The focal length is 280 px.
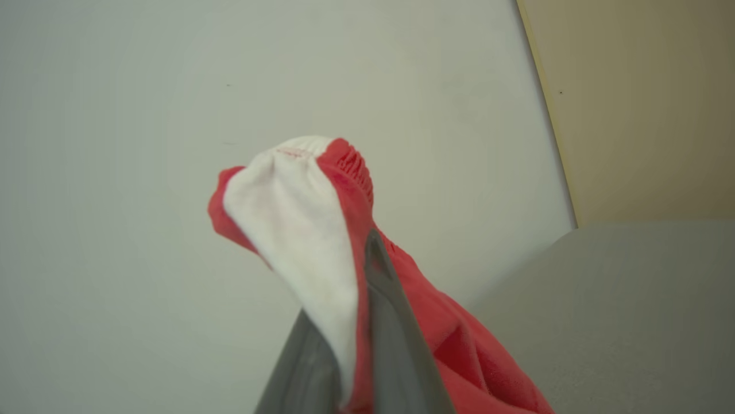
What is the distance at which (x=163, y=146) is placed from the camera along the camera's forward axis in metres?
0.44

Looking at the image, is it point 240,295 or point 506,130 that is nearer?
point 240,295

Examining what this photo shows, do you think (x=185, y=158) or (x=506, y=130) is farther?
(x=506, y=130)

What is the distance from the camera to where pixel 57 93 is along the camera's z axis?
15.13 inches

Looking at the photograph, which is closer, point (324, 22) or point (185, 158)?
point (185, 158)

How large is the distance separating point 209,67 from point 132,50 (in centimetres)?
11.1

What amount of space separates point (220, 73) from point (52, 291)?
422 mm

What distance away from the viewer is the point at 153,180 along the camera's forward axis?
17.43 inches

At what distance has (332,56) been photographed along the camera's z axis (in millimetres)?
522

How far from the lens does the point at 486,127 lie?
0.70m

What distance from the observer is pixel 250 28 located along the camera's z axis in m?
0.47

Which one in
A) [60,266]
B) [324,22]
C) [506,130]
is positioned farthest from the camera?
[506,130]

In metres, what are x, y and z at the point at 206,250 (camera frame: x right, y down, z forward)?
(-0.264, 0.040, 0.462)

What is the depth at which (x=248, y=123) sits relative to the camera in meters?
0.47

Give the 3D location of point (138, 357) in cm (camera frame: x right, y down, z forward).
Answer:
(-36.8, 21.3, 43.8)

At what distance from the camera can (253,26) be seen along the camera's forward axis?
18.47 inches

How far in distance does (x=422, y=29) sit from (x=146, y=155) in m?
0.60

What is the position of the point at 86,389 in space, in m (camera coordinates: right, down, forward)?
(-0.435, 0.256, 0.408)

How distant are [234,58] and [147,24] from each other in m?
0.13

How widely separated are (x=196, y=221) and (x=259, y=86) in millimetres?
252

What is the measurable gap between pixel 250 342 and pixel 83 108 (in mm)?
449

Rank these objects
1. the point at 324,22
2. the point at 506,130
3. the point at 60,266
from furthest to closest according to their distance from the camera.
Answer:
the point at 506,130
the point at 324,22
the point at 60,266

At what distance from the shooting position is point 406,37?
0.58 m
